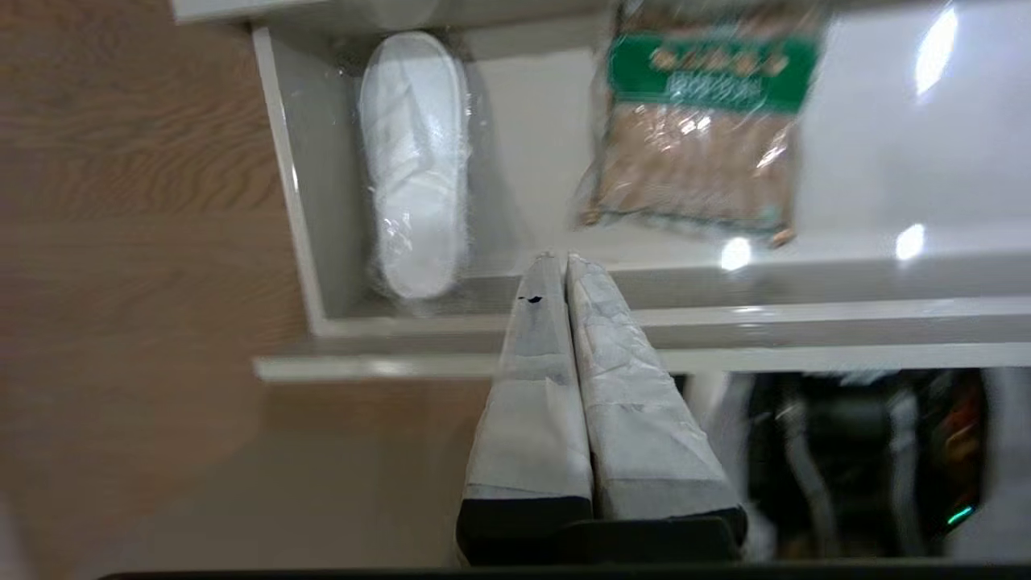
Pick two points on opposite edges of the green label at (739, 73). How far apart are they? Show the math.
True span: about 16.8 cm
Edge pixels: (608, 71), (810, 75)
Apparent span = sqrt((810 - 608)^2 + (75 - 71)^2) = 202 px
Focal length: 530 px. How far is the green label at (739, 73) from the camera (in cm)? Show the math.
Distance = focal length * true span / apparent span = 530 * 16.8 / 202 = 44.1 cm
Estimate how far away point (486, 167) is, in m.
0.562
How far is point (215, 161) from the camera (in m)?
1.082
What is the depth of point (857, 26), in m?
0.507
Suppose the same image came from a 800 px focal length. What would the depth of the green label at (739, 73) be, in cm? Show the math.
Distance = focal length * true span / apparent span = 800 * 16.8 / 202 = 66.5 cm
